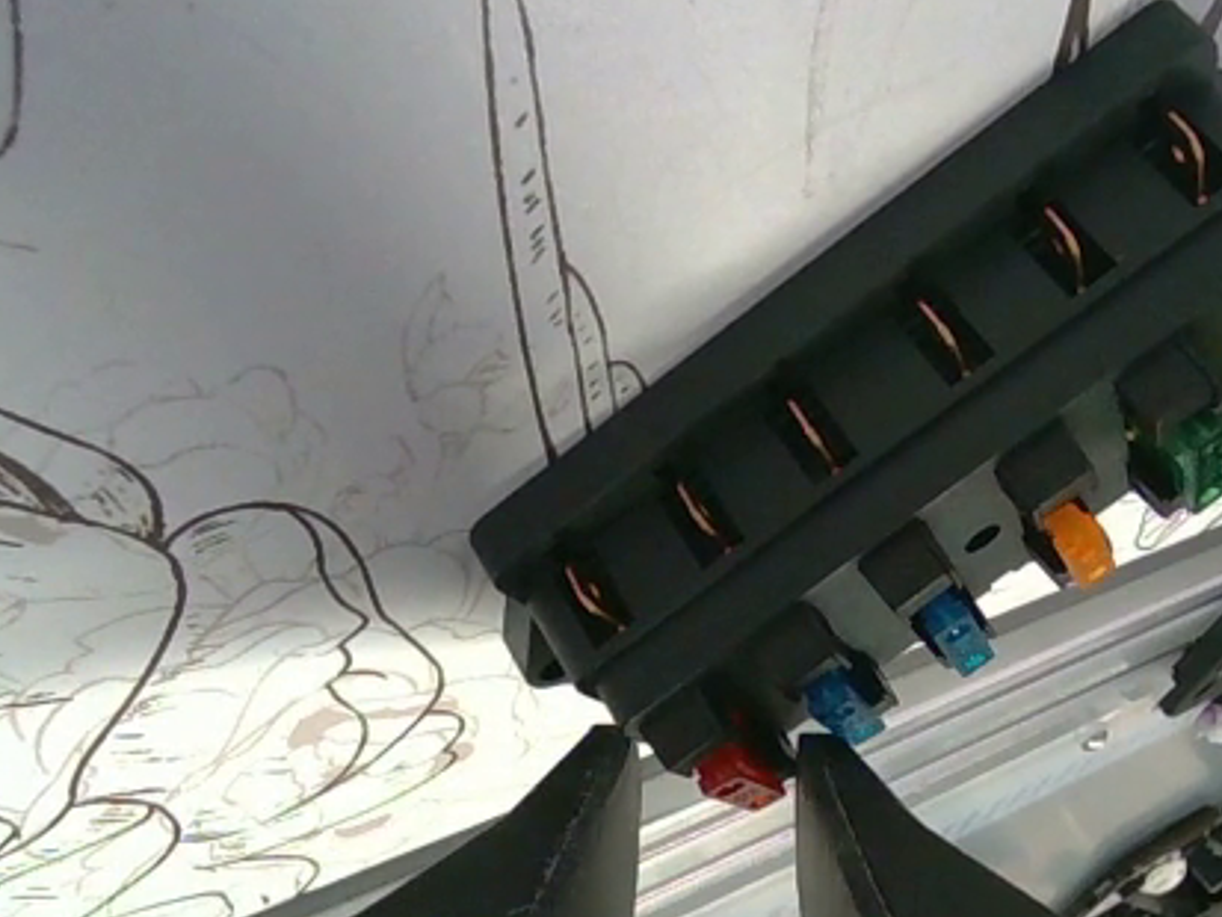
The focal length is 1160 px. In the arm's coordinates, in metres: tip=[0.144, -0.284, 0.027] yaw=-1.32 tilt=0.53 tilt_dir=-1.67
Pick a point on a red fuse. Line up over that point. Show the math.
Red fuse: at (735, 776)
Where the gripper would land: (599, 613)
Offset right in the image ~ 0.001 m
Offset up in the image ~ 0.016 m, after correcting for the viewing angle (in raw pixels, the point is below the landing spot)
Image right, in the arm's axes = (cos(yaw), sin(yaw)) = (cos(-1.32), sin(-1.32)) = (0.248, -0.969)
Image up, in the arm's axes = (-sin(yaw), cos(yaw)) = (0.969, 0.248)
Move = offset right * image right + offset up * image up = 0.001 * (0.248, -0.969) + 0.016 * (0.969, 0.248) = (0.016, 0.003) m
Goal = tip + move = (0.144, -0.284) + (0.016, 0.003) = (0.160, -0.281) m
Length of the move = sqrt(0.016**2 + 0.003**2) = 0.016 m
Lined up already (within 0.02 m)? 0.016 < 0.02, so yes
